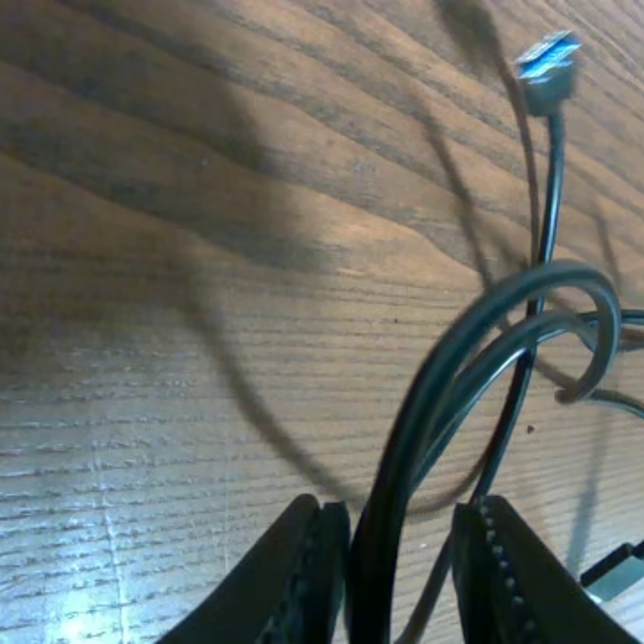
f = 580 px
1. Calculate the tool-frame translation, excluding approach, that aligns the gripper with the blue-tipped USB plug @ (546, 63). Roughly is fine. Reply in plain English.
The sideways and vertical offset from the gripper's axis to the blue-tipped USB plug @ (546, 63) is 5 centimeters right and 6 centimeters up.
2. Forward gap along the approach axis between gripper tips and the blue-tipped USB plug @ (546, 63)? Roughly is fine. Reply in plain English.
The blue-tipped USB plug @ (546, 63) lies ahead of the gripper tips, along the gripper axis, by 14 centimeters.
